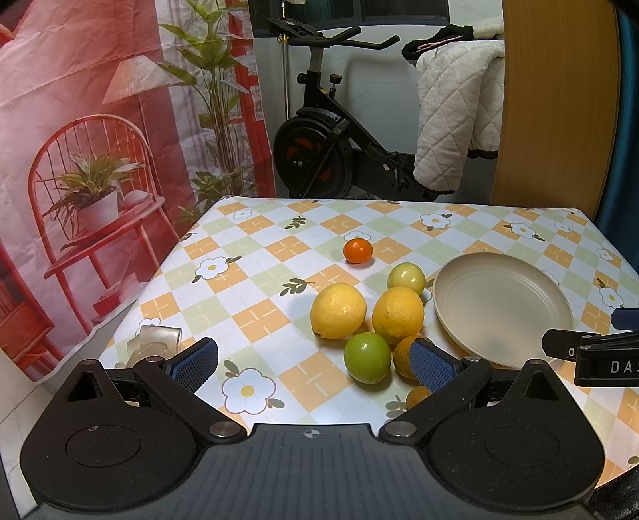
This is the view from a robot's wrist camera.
Prompt: Dragging both straight at the camera, does the small orange at <358, 250> reach it after the green fruit at <367, 353>?
Response: Yes

Prompt: In a NumPy image array indexed as img[row, col] with row 0 at the top, is the row index of the small orange at <358, 250> smaller than that of the green fruit at <367, 353>?
Response: Yes

Prompt: If the two objects were actually the same size, which would look bigger in the image, the small orange at <358, 250> or the green fruit at <367, 353>?
Response: The green fruit

